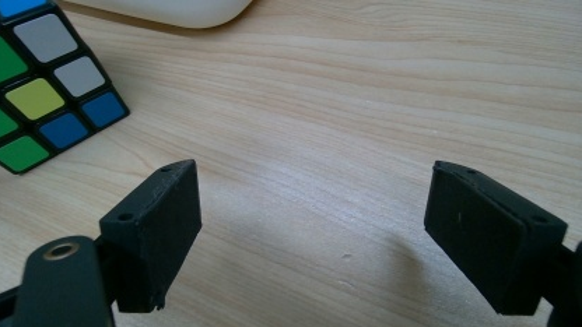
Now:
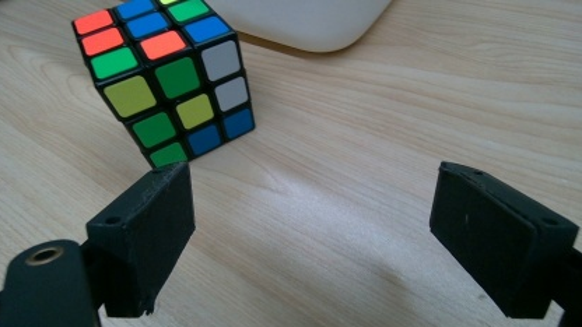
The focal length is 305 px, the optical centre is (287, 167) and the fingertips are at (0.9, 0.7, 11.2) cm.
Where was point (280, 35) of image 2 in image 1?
[154, 13]
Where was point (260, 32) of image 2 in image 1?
[136, 12]
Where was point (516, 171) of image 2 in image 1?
[392, 127]
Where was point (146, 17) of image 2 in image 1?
out of view
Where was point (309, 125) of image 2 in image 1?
[187, 104]
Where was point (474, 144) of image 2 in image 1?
[353, 105]
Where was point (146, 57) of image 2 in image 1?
out of view
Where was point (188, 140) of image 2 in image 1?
[40, 132]
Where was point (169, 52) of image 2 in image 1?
out of view
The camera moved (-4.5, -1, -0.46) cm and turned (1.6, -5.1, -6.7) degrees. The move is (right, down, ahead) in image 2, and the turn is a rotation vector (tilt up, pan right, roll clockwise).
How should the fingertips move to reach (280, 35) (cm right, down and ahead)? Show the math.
In image 1: (154, 13)
Lens distortion: small
Corrected for the turn = (154, 13) rotated by (-1.6, 5.1, 6.7) degrees = (204, 16)
Disparity in x = 204 − 280 = -76 px
Pixels from centre = 204 − 287 = -83 px
Depth = (focal length × move right − pixels from centre × move ahead) ÷ disparity = (305 × (-4.5) − (-83) × (-0.46)) ÷ (-76) = (-1372.5 − 38.18) ÷ (-76) = -1410.68 ÷ (-76) = 18.6 cm
Right of the camera = (x − centre x) × depth ÷ focal length = (280 − 287) × 18.6 ÷ 305 = -0.4 cm
Down from the camera = (y − centre y) × depth ÷ focal length = (35 − 167) × 18.6 ÷ 305 = -8.0 cm
From the fingertips = (right, down, depth) − fingertips = (-0.4, -8.0, 18.6) − (0.9, 0.7, 11.2) = (-1.3, -8.7, 7.4) cm
If I closed now, would that point be between the fingertips? no
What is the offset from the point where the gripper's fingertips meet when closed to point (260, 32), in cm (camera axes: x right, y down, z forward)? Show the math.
In image 1: (136, 12)
Lens distortion: small
Corrected for the turn = (136, 12) rotated by (-1.6, 5.1, 6.7) degrees = (188, 14)
Disparity in x = 188 − 260 = -72 px
Pixels from centre = 188 − 287 = -99 px
Depth = (focal length × move right − pixels from centre × move ahead) ÷ disparity = (305 × (-4.5) − (-99) × (-0.46)) ÷ (-72) = (-1372.5 − 45.54) ÷ (-72) = -1418.04 ÷ (-72) = 19.7 cm
Right of the camera = (x − centre x) × depth ÷ focal length = (260 − 287) × 19.7 ÷ 305 = -1.7 cm
Down from the camera = (y − centre y) × depth ÷ focal length = (32 − 167) × 19.7 ÷ 305 = -8.7 cm
From the fingertips = (right, down, depth) − fingertips = (-1.7, -8.7, 19.7) − (0.9, 0.7, 11.2) = (-2.6, -9.4, 8.5) cm
If I closed now, would that point be between the fingertips? no
